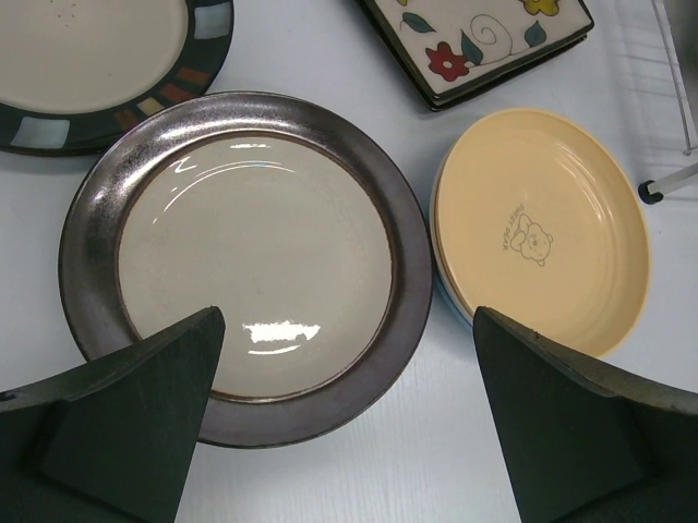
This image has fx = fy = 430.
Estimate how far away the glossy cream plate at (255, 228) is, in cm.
27.1
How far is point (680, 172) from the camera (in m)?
0.375
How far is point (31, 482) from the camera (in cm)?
6.3
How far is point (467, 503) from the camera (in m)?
0.300
